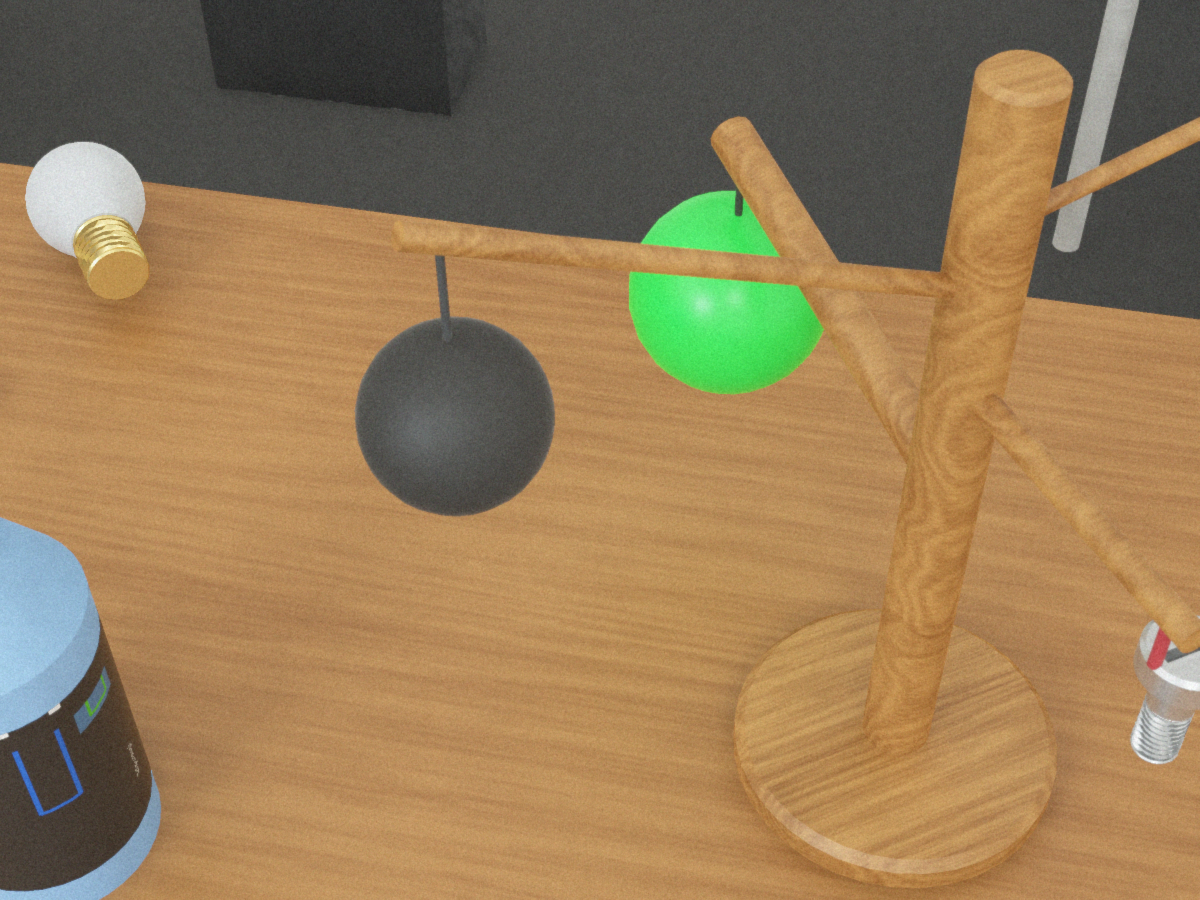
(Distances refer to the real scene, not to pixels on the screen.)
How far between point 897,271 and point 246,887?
0.908 ft

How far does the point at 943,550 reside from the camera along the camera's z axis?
46.4 cm

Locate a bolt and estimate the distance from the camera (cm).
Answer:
(1164, 699), 39.1 cm

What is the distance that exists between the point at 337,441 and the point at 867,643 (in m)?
0.22

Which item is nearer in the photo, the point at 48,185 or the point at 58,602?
the point at 58,602

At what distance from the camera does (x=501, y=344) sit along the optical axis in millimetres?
354

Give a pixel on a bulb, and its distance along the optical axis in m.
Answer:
[92, 214], 0.692 m

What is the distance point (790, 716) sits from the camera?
0.54 meters

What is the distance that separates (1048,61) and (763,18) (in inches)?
72.00

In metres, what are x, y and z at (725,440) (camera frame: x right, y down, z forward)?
(0.048, -0.004, 0.651)

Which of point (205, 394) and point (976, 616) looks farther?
point (205, 394)

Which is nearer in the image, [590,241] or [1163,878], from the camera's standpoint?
[590,241]

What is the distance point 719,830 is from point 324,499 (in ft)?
0.65

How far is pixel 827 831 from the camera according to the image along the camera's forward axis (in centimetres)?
51.3

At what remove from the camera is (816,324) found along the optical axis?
21.41 inches

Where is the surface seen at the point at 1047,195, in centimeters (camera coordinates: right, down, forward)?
(10.1, -5.8, 38.5)

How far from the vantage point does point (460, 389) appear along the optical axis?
0.34m

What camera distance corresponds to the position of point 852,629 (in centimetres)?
56.7

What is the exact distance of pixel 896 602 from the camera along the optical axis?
0.49m
